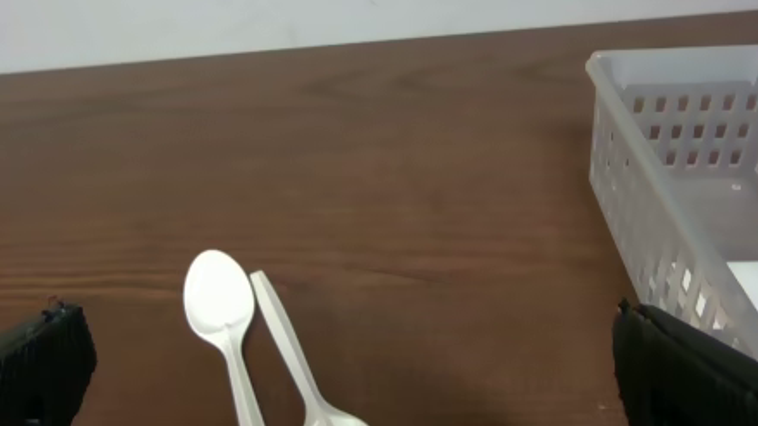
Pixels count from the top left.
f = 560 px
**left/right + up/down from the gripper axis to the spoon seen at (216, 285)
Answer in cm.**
Move the gripper 7.2cm to the left and 14.0cm down.

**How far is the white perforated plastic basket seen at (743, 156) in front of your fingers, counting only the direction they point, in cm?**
I'd say 24.5cm.

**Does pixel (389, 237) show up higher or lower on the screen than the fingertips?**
Pixel (389, 237) is higher in the camera image.

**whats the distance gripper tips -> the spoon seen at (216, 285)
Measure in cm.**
Distance is 23.5cm.

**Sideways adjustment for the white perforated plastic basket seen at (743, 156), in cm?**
Close to 25.6cm to the right.

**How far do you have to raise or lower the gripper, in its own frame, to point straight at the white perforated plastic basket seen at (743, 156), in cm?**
Move the gripper 9.6cm down.

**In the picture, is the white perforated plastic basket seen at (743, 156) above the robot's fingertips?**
Yes.

